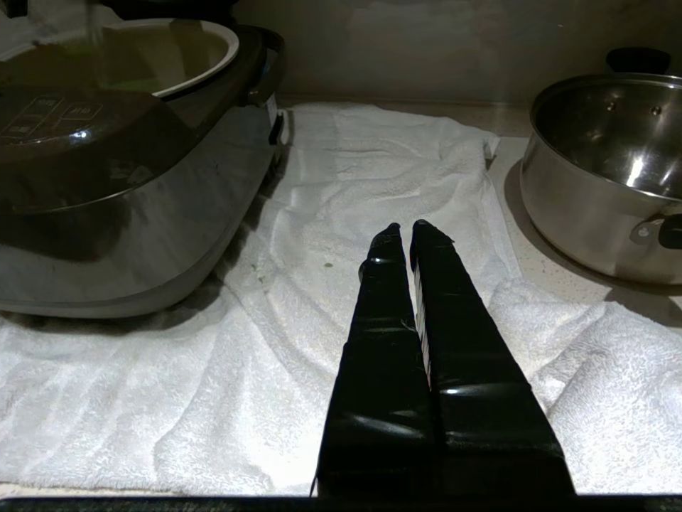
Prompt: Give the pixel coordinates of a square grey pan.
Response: can't see any square grey pan

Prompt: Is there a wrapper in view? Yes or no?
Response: no

